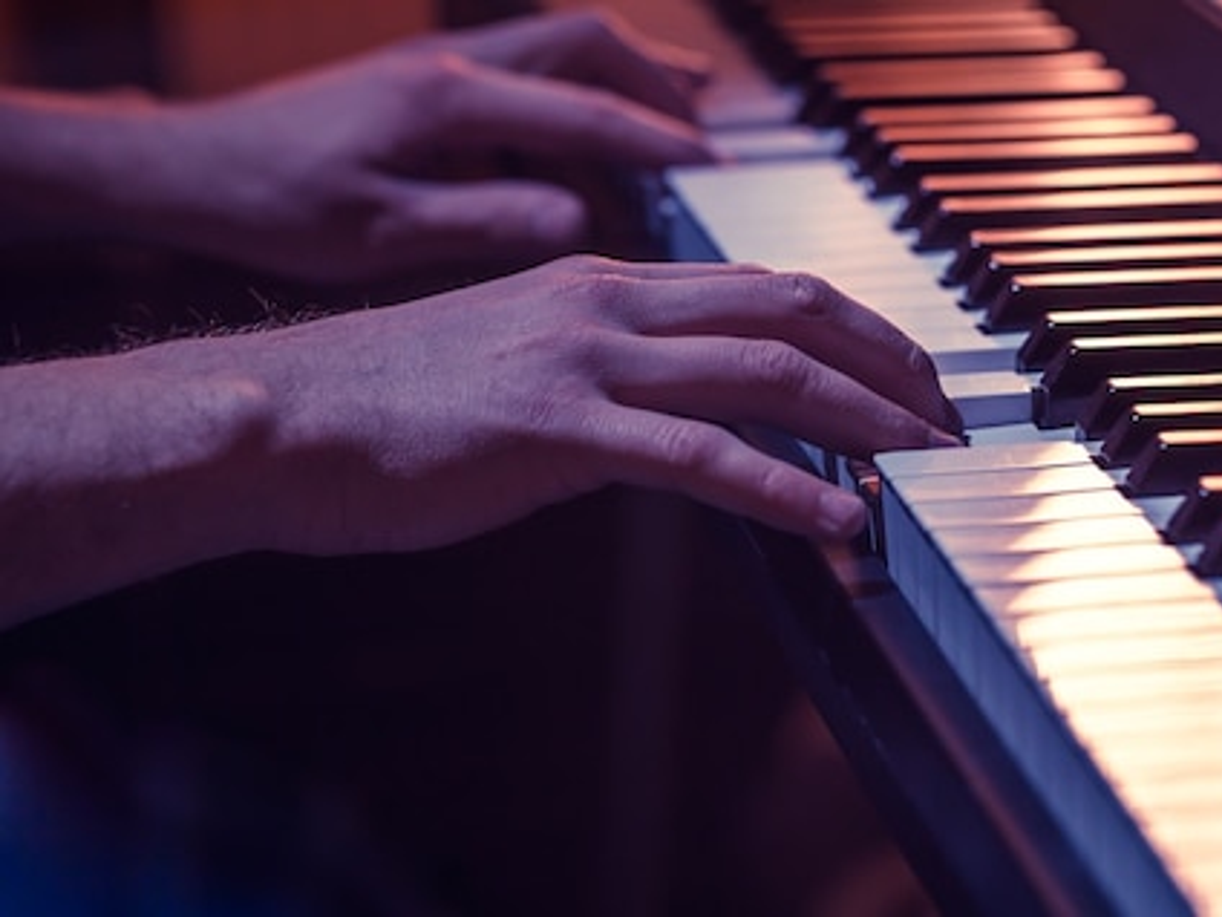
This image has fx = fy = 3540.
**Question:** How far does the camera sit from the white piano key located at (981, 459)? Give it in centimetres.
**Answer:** 80.6cm

